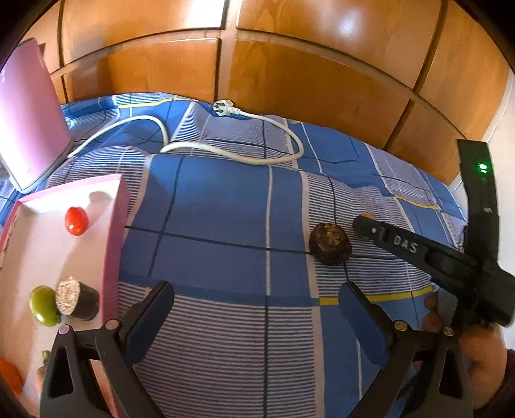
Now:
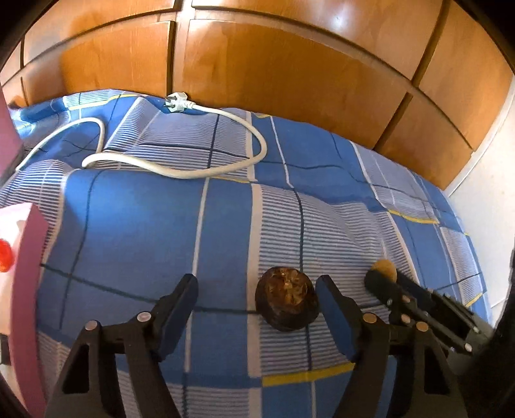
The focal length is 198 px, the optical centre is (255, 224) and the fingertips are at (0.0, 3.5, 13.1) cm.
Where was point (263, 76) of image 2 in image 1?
[294, 89]
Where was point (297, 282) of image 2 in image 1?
[335, 231]
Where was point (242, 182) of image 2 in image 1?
[292, 169]
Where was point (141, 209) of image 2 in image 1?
[224, 185]
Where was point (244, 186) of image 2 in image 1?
[294, 172]
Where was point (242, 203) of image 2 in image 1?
[295, 182]
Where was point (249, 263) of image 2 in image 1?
[303, 222]
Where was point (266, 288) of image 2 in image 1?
[315, 236]
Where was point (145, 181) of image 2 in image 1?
[224, 166]
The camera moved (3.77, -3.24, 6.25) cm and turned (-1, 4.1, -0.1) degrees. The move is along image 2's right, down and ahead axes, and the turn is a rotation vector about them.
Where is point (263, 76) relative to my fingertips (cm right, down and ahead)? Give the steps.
Same point in image 1: (294, 89)
Lens distortion: too large to triangulate
Depth ≈ 22.5 cm
Right of the camera ≈ 1.1 cm
Down from the camera ≈ -21.2 cm
Offset = (right, down, depth) - fingertips = (1.1, -21.2, 22.5) - (0.0, 3.5, 13.1) = (1.1, -24.7, 9.4) cm
If I closed now, would that point be between the fingertips? no
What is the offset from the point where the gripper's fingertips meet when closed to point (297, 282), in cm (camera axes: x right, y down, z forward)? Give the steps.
Same point in image 1: (335, 231)
Lens distortion: small
Without the rotation = (335, 231) rotated by (1, -4.1, 0.1) degrees = (319, 228)
Shift in y = 228 - 282 = -54 px
Pixels from centre = 228 - 224 = 4 px
Depth = (focal length * move down - pixels from centre * move ahead) / shift = (198 * (-3.24) - 4 * 6.25) / (-54) = (-641.52 - 25) / (-54) = -666.52 / (-54) = 12.3 cm
Right of the camera ≈ 2.7 cm
Down from the camera ≈ 3.8 cm
Offset = (right, down, depth) - fingertips = (2.7, 3.8, 12.3) - (0.0, 3.5, 13.1) = (2.7, 0.3, -0.8) cm
If I closed now, would that point be between the fingertips? maybe
